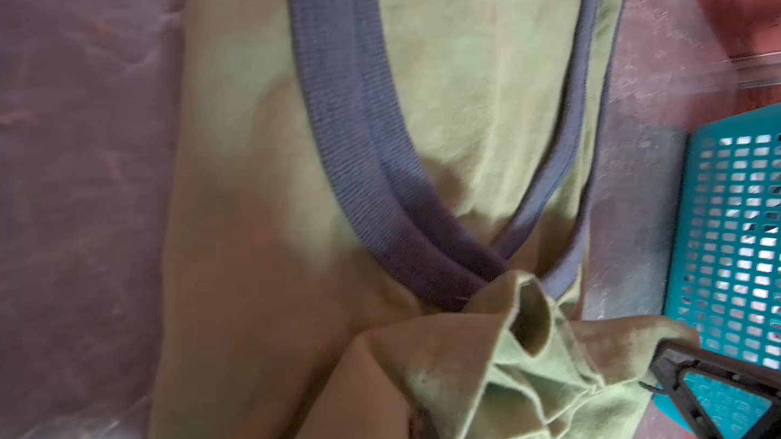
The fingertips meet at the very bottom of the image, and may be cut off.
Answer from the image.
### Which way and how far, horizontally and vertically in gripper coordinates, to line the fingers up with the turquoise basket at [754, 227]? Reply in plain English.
The in-plane displacement from the gripper axis to the turquoise basket at [754, 227] amounts to 0.321 m right and 0.066 m down.

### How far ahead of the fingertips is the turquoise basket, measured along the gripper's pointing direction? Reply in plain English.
The gripper's remaining advance to be level with the turquoise basket is 0.229 m.

